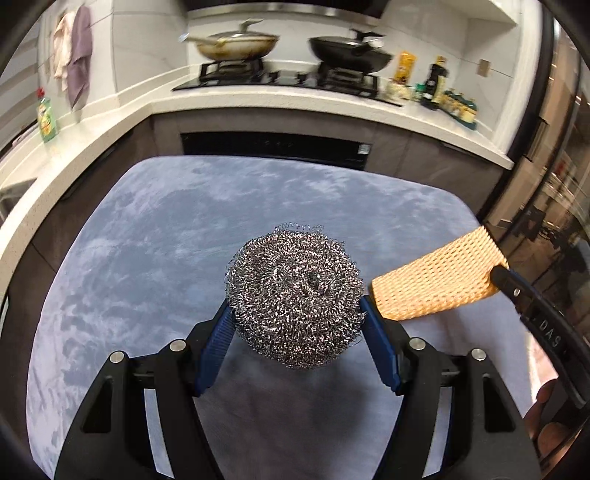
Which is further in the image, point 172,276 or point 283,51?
point 283,51

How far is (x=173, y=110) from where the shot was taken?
511 mm

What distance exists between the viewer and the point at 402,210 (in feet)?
1.069

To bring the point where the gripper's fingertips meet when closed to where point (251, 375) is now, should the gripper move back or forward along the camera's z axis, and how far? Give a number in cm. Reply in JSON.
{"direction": "forward", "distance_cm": 2.9}

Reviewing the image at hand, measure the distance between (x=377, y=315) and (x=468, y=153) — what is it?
0.832 metres

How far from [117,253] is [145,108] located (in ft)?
1.651

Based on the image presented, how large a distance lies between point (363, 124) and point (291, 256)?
23.57 inches

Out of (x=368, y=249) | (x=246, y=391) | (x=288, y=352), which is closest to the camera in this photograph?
(x=288, y=352)

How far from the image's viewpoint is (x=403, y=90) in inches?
28.27

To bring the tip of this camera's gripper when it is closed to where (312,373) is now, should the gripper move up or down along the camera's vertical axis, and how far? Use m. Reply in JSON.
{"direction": "down", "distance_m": 0.077}

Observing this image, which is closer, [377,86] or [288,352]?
[288,352]

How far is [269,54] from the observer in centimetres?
82.0

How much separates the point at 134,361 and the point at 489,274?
240 mm

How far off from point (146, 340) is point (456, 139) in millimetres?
879

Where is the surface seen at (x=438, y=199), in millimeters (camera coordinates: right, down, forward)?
(275, -78, 369)

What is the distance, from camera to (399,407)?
14.5 centimetres

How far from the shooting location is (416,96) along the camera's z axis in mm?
772

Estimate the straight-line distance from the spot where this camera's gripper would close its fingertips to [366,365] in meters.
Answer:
0.109

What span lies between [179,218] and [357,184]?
274 mm

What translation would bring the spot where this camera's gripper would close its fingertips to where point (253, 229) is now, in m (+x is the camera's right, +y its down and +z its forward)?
(-0.050, -0.047, 0.135)

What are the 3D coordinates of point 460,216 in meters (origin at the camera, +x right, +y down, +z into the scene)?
(0.311, -0.043, 0.344)

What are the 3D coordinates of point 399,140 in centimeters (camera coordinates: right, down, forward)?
(32.0, -30.4, 59.8)

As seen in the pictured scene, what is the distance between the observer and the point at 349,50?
0.519 m

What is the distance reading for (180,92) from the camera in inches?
20.62

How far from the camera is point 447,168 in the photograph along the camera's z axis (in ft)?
2.138

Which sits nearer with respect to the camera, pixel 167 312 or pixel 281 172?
pixel 167 312

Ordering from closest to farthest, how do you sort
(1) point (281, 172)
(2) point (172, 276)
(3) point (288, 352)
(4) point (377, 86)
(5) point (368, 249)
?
1. (3) point (288, 352)
2. (2) point (172, 276)
3. (5) point (368, 249)
4. (1) point (281, 172)
5. (4) point (377, 86)
